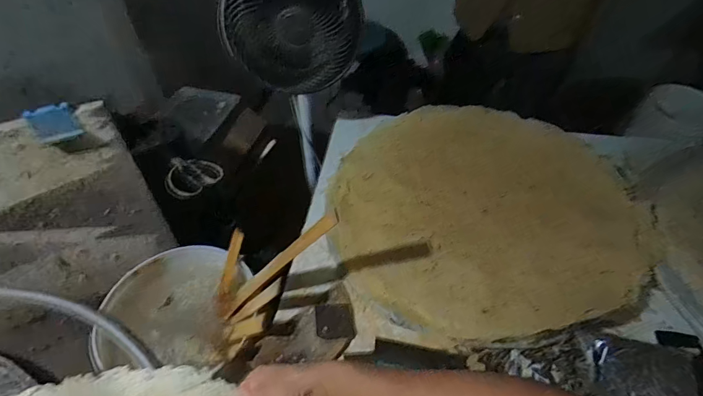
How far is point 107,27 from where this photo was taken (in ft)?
3.94

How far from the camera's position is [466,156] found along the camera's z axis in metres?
0.96

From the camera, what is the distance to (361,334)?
2.265 feet

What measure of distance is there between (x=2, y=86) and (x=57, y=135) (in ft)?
1.63

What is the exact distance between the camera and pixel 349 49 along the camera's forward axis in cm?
86.8

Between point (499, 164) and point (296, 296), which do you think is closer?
point (296, 296)

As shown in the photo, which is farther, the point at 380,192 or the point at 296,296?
the point at 380,192

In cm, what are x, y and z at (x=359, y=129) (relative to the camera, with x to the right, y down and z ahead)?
(2.0, -17.7, 101.9)

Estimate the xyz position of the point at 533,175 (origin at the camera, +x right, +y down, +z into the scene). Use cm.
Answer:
(41.6, -5.2, 89.9)

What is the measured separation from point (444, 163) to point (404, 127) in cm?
14.0

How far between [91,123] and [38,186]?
159 millimetres

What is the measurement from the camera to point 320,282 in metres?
0.76

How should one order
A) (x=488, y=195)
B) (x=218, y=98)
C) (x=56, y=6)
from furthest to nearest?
1. (x=218, y=98)
2. (x=56, y=6)
3. (x=488, y=195)

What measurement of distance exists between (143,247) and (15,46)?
62.8 cm

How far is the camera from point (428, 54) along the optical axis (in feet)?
6.71

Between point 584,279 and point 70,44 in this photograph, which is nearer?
point 584,279

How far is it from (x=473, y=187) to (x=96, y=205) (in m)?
0.79

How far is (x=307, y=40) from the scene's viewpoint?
0.83 metres

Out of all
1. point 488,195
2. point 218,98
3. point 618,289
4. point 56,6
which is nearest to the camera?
point 618,289

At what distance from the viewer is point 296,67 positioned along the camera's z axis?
86.0 centimetres

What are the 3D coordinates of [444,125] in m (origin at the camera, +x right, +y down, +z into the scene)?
(0.238, -0.186, 1.006)

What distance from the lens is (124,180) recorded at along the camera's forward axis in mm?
775

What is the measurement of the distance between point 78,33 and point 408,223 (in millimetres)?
1087
